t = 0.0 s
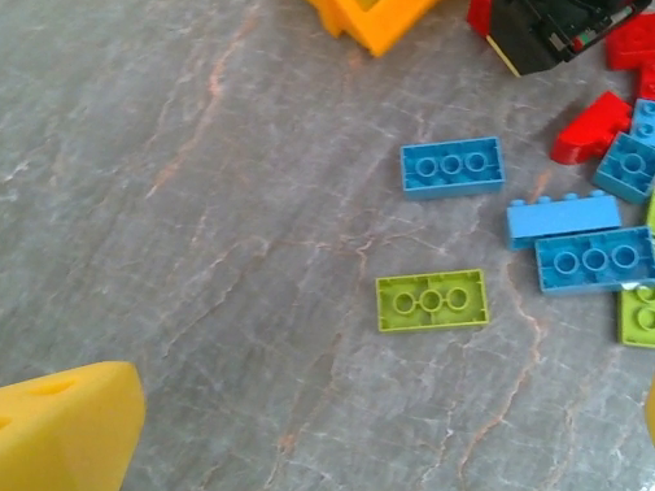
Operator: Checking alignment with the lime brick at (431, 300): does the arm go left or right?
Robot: Right.
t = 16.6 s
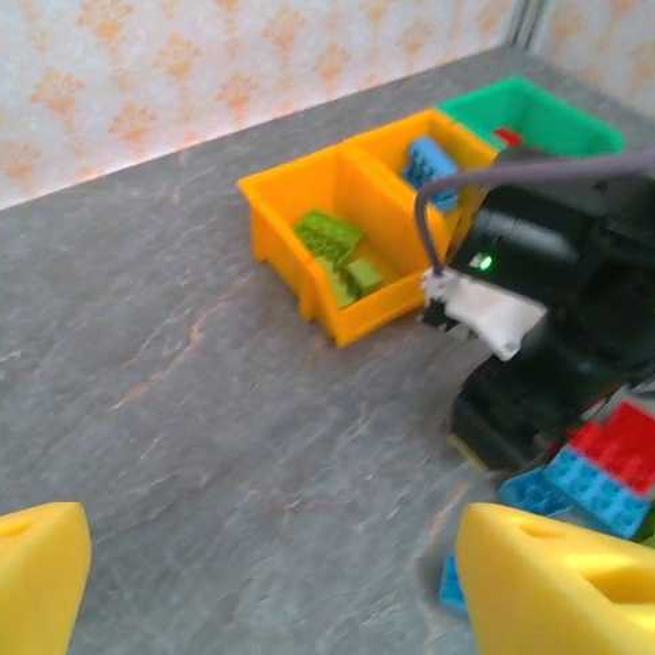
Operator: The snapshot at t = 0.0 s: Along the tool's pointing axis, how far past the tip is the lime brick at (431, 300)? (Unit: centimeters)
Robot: About 18.8 cm.
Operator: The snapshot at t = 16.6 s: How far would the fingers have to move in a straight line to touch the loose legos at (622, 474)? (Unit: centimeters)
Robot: About 39.4 cm.
